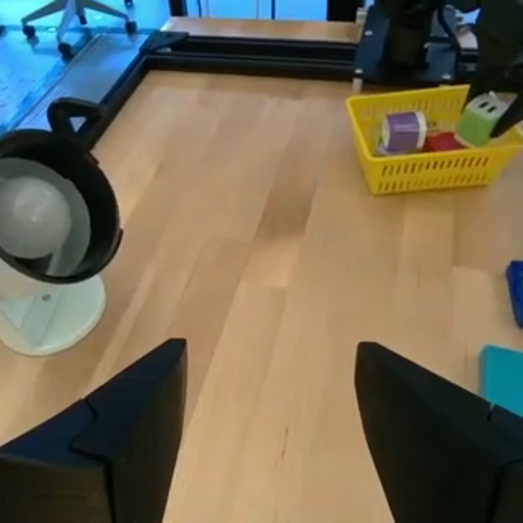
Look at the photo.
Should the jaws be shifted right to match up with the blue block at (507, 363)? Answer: yes
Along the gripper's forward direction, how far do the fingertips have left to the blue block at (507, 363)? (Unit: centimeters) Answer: Approximately 22.5 cm.
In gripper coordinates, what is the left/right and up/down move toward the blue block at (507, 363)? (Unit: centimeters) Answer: Right by 20.2 cm, down by 13.1 cm.
